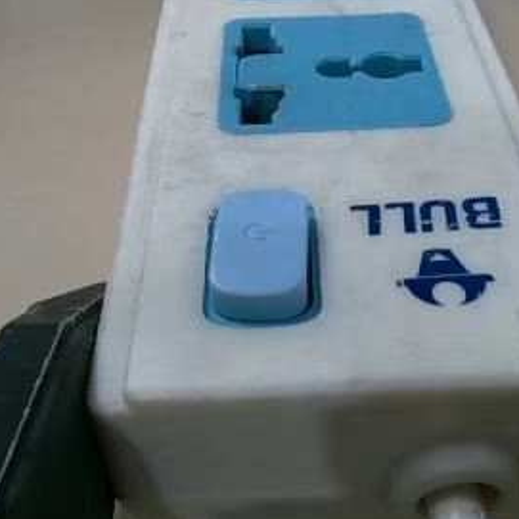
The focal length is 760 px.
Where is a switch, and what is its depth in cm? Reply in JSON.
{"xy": [261, 228], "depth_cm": 8.2}
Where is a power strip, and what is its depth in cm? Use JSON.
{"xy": [359, 322], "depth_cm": 7.7}
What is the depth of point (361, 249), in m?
0.084
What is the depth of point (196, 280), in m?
0.082
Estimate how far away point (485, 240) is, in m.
0.085
